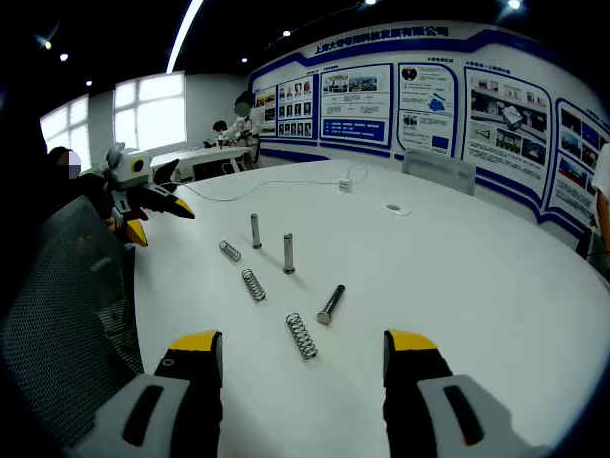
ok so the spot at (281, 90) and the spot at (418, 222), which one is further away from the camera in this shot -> spot at (281, 90)
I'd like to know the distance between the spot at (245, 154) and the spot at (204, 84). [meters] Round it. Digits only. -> 2.7
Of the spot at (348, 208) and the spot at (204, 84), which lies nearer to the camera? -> spot at (348, 208)
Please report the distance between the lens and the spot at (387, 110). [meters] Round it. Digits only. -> 2.0
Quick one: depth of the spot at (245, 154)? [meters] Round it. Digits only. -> 2.6
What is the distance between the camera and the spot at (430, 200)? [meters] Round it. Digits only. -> 0.6
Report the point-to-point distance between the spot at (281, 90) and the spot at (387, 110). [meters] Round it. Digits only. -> 2.3
